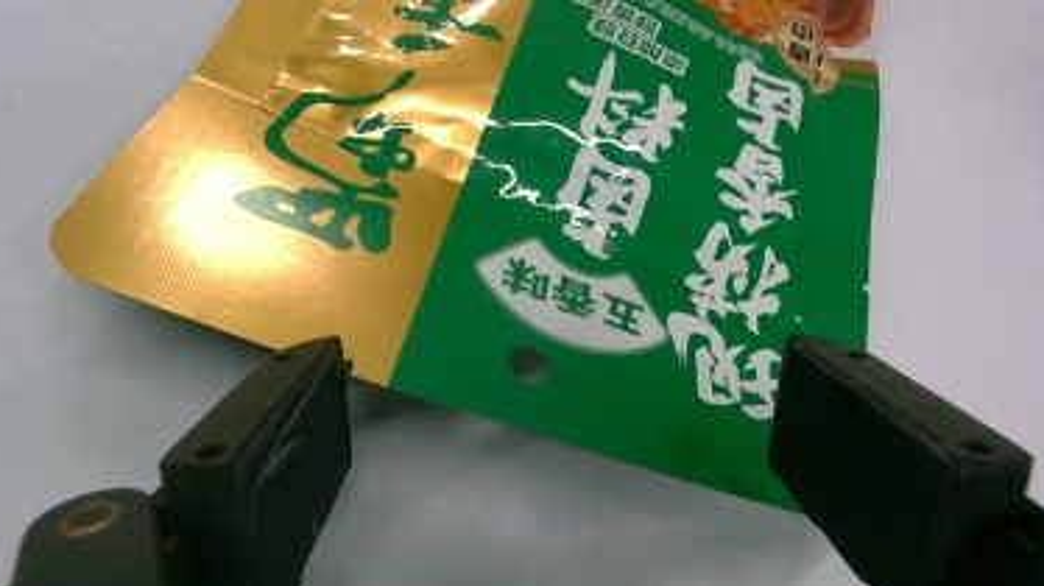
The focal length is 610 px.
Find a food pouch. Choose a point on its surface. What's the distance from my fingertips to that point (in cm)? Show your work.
Where the fingertips would meet: at (554, 375), depth ≈ 11.4 cm
Food pouch: at (534, 191), depth ≈ 13.5 cm
Ahead = object depth - fingertip depth = 13.5 - 11.4 = 2.1 cm
Right of the fingertips ≈ -0.3 cm
Down from the fingertips ≈ -4.0 cm
Distance = √(ahead² + right² + down²) = √(2.1² + (-0.3)² + (-4.0)²) = 4.5 cm
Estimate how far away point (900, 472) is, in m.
0.070
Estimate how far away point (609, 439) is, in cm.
11.4
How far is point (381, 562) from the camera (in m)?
0.112
